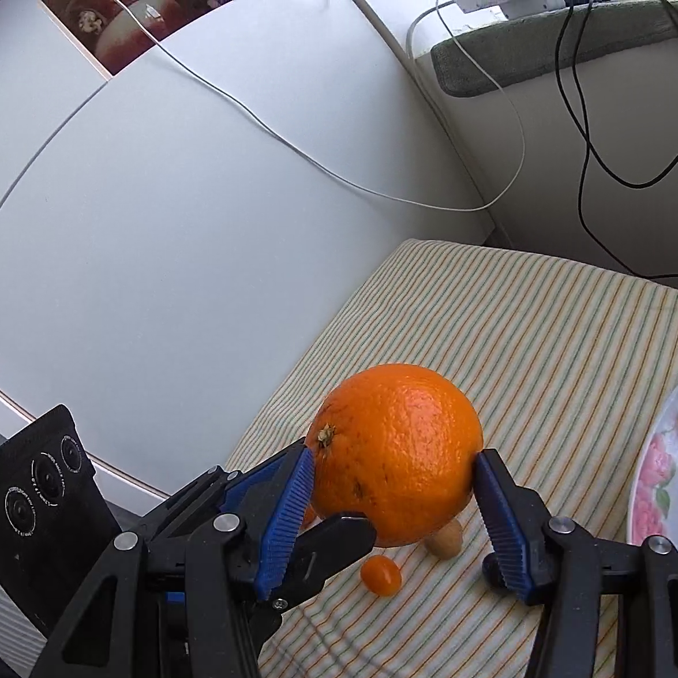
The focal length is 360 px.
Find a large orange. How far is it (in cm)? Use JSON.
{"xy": [396, 450], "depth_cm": 9.9}
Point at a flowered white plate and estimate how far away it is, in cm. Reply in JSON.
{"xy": [659, 462], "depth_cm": 12.8}
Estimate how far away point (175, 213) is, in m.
0.28
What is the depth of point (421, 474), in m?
0.10
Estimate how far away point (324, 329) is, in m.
0.42
